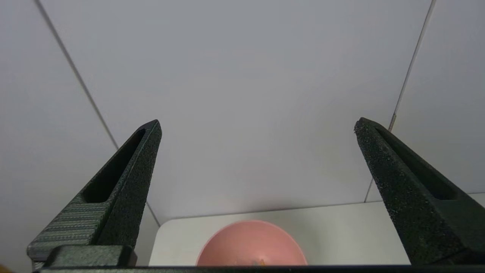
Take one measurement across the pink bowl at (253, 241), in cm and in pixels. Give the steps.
Actual size ≈ 12.8 cm
Edges: (206, 243), (296, 242)
Size in pixels = √((296 − 206)² + (243 − 242)²) = 90 px
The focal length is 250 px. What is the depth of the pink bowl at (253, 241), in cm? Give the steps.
Depth = focal length × actual size ÷ size in pixels = 250 × 12.8 ÷ 90 = 35.6 cm
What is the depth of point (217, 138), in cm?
35.2
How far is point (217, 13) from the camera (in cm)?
25.2
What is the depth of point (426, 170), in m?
0.082
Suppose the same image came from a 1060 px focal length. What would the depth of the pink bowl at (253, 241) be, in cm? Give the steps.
Depth = focal length × actual size ÷ size in pixels = 1060 × 12.8 ÷ 90 = 150.8 cm
